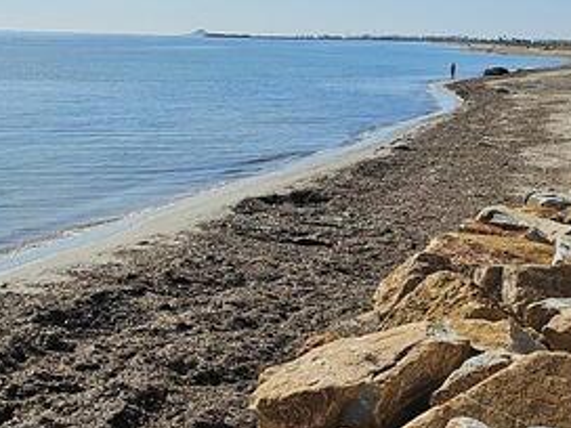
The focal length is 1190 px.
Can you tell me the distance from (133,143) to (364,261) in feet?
67.9

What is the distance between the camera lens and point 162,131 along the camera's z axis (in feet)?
126

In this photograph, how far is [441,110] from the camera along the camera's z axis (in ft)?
160

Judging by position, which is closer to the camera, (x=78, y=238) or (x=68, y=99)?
(x=78, y=238)

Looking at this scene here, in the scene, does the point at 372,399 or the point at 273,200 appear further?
the point at 273,200

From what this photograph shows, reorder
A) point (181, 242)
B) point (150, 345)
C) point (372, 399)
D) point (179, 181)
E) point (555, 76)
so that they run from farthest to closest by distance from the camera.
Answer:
point (555, 76) > point (179, 181) > point (181, 242) > point (150, 345) > point (372, 399)

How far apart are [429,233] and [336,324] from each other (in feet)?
17.7

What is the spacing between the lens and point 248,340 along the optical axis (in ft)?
32.8

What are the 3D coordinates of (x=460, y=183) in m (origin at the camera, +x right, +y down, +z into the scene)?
(2.95, -0.54, 21.11)

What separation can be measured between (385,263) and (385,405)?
25.9ft

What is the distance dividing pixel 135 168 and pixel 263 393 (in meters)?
21.4

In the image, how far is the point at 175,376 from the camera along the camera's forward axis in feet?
29.2

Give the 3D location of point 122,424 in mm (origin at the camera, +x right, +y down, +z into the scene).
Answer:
(-1071, 1392, 7837)

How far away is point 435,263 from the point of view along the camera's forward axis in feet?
30.7

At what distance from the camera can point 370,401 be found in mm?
5845

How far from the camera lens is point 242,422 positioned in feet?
25.5

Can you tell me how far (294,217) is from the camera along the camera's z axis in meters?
17.5

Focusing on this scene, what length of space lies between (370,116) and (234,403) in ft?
130

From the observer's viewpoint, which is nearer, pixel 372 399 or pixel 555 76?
pixel 372 399

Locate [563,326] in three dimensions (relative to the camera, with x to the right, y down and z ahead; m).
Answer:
(1.51, 0.61, 6.95)

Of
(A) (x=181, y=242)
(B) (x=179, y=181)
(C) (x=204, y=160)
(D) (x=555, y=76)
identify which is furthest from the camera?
(D) (x=555, y=76)

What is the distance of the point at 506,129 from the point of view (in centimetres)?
3376

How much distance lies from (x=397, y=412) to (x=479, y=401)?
1.97 ft
